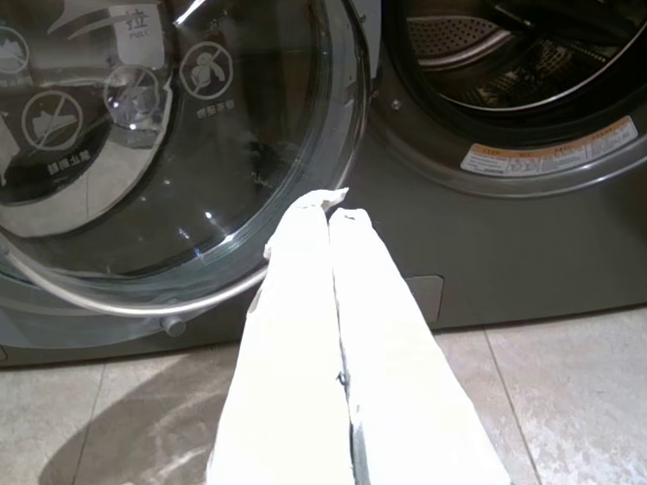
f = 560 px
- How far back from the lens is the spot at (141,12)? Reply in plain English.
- The spot at (141,12) sits about 61.7 cm away.
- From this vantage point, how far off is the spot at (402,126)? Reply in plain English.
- Roughly 74.9 cm.
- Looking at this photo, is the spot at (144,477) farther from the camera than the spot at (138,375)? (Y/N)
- N
